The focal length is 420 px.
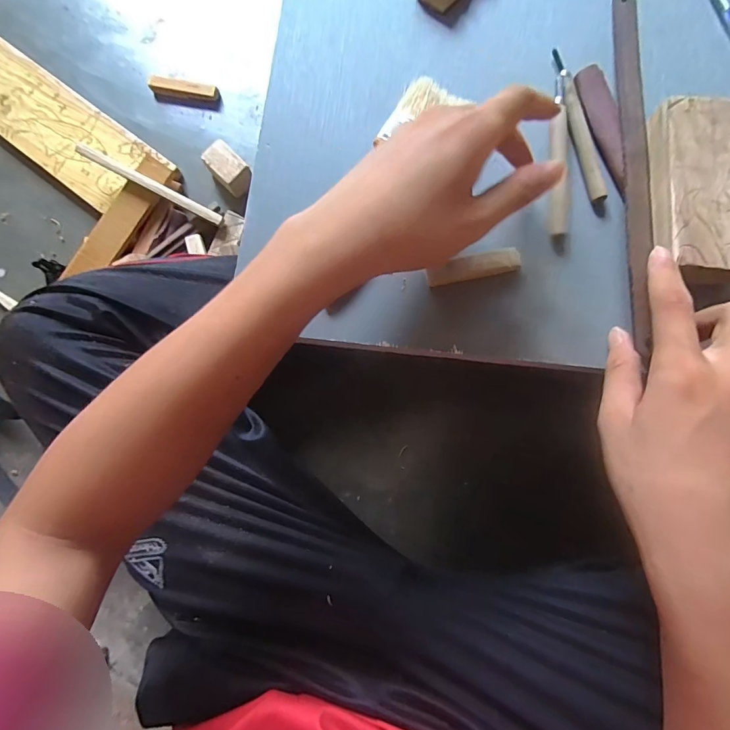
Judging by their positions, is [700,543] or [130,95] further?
[130,95]

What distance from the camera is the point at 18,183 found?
594 mm

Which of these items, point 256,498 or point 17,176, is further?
point 17,176

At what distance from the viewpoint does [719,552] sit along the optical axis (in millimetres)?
199

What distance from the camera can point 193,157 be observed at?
0.614 metres

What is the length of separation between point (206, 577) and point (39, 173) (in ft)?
1.960

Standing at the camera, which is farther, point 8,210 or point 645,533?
point 8,210

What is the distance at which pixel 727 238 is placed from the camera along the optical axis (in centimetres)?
27.3

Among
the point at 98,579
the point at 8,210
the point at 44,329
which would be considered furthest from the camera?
the point at 8,210

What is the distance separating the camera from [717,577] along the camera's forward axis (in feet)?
0.652

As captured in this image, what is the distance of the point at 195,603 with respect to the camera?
37.0 cm

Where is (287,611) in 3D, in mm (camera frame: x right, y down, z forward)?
(-65, 206, 353)

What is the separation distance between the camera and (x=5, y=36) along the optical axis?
25.53 inches

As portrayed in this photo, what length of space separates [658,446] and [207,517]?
33.6 cm

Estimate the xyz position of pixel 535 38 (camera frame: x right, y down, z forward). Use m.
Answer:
(0.141, -0.269, 0.348)

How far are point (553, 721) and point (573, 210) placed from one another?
373 millimetres

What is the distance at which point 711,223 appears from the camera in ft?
0.900

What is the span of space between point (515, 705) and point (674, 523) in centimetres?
20.6

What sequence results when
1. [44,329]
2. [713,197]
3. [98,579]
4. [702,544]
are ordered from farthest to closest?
[44,329], [713,197], [98,579], [702,544]

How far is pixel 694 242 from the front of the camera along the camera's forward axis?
0.271 meters

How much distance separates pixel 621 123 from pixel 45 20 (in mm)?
851

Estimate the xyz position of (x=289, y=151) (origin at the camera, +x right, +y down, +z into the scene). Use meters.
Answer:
(-0.059, -0.168, 0.333)

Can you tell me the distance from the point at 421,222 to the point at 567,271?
0.150 m
